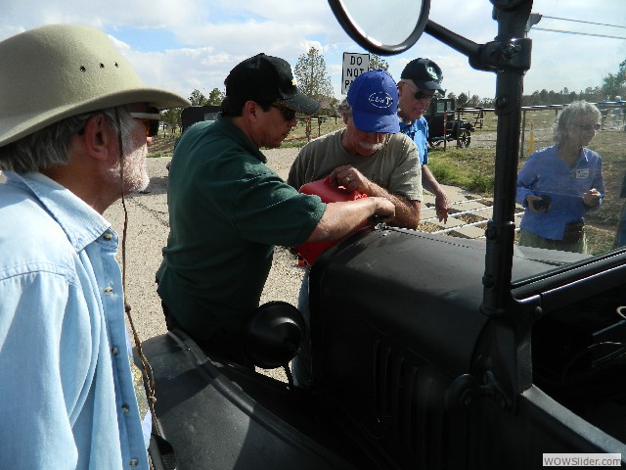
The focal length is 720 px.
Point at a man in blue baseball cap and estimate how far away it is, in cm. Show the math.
Pixel: (363, 167)
Opposite edges: (301, 385), (386, 73)
Size in the image = sqrt((386 - 301)^2 + (385 - 73)^2) = 323 px
True size ≈ 105.0 cm
Depth = focal length * true size / size in the image = 720 * 105.0 / 323 = 234.1 cm
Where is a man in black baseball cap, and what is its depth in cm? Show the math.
Pixel: (239, 210)
Opposite edges: (203, 348), (280, 60)
Size in the image = sqrt((280 - 203)^2 + (348 - 60)^2) = 298 px
True size ≈ 78.8 cm
Depth = focal length * true size / size in the image = 720 * 78.8 / 298 = 190.4 cm
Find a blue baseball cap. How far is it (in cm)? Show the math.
Pixel: (375, 102)
Opposite edges: (368, 71), (381, 132)
Size in the image = sqrt((381 - 368)^2 + (132 - 71)^2) = 62 px
True size ≈ 19.4 cm
Depth = focal length * true size / size in the image = 720 * 19.4 / 62 = 225.3 cm
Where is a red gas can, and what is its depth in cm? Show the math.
Pixel: (326, 197)
Opposite edges: (311, 263), (335, 186)
Size in the image = sqrt((335 - 311)^2 + (263 - 186)^2) = 81 px
True size ≈ 21.7 cm
Depth = focal length * true size / size in the image = 720 * 21.7 / 81 = 192.9 cm
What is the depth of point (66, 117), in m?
1.319
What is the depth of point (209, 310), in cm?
194.3
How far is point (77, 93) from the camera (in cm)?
133.2
